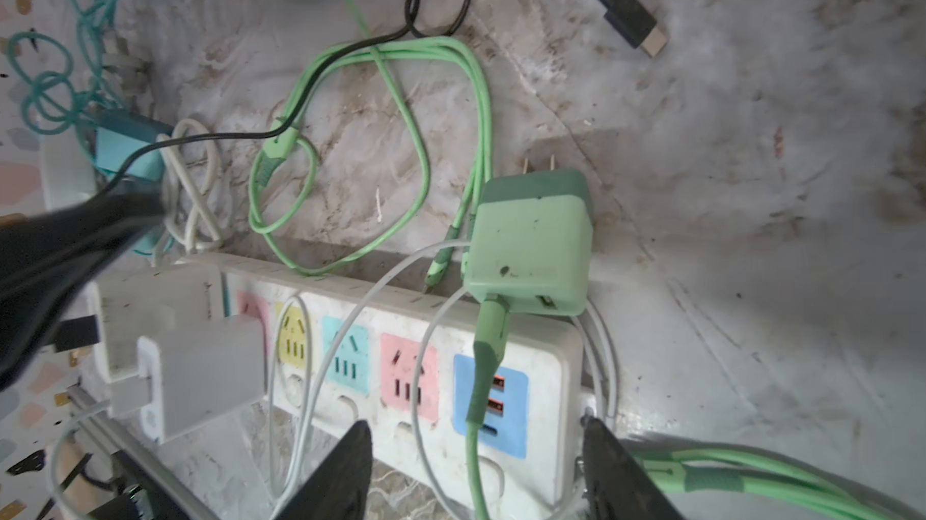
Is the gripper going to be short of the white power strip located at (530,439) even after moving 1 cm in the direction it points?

yes

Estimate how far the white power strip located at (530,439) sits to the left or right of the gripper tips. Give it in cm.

right 2.0 cm

